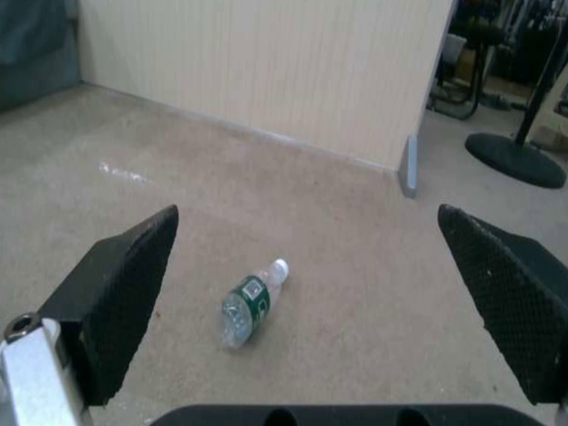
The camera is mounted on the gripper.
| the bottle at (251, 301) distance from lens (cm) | 44 |
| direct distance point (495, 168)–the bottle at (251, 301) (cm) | 128 |
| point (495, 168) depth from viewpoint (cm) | 126 |
